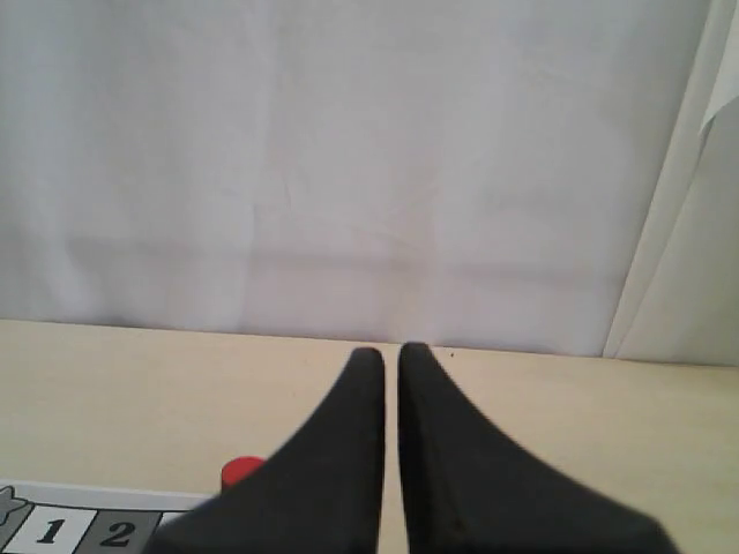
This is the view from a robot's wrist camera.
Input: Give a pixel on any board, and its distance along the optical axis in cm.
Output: (69, 530), 40.6cm
